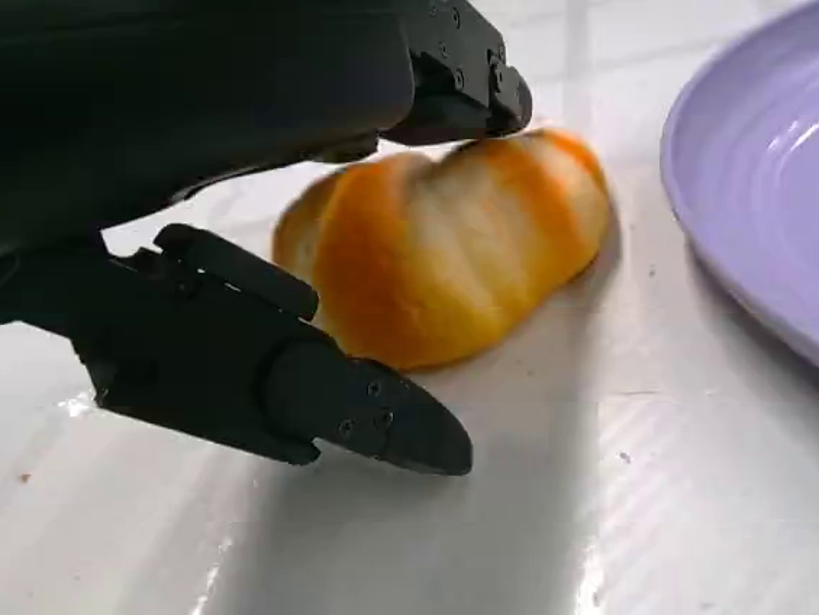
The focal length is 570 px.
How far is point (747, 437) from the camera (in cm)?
11.7
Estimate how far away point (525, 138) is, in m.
0.162
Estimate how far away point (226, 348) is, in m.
0.089
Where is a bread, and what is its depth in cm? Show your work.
Location: (426, 256)
Endpoints: (423, 155), (471, 354)
Span in pixels = sqrt((471 - 423)^2 + (354 - 155)^2) = 205 px
True span ≈ 5.5 cm
Distance from the camera = focal length * true span / span in pixels = 570 * 5.5 / 205 = 15.3 cm
